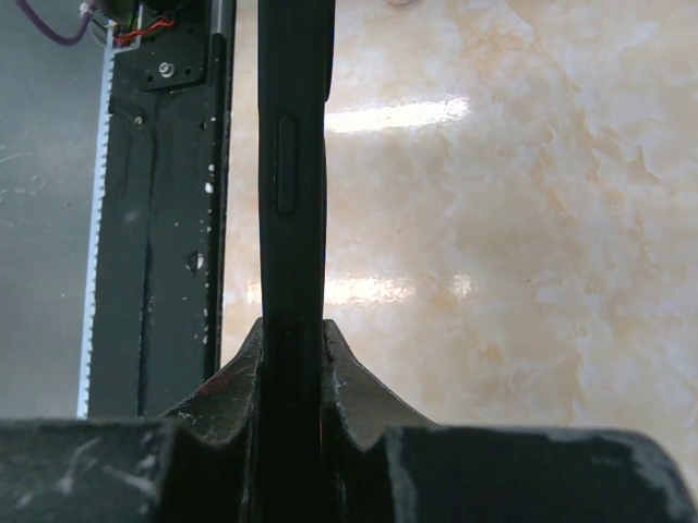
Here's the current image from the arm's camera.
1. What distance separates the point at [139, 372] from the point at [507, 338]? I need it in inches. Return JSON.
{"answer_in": 11.7}
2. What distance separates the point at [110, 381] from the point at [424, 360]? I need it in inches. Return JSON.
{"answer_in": 10.7}
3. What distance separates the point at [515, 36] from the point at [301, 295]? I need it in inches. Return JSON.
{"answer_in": 13.4}
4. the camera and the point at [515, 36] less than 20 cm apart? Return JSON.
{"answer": false}
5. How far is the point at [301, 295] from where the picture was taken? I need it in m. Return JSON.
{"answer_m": 0.091}
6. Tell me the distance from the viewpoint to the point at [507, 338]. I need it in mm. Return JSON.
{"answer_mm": 329}
